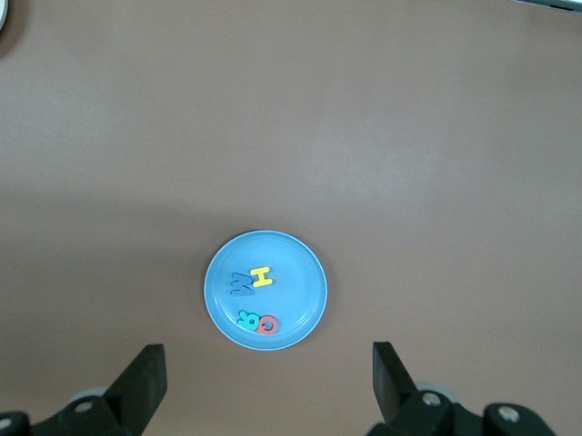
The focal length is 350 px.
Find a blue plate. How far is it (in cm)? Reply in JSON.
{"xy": [265, 285], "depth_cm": 58.0}
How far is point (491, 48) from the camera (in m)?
0.55
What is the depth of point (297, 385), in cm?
60.0
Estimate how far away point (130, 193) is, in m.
0.57
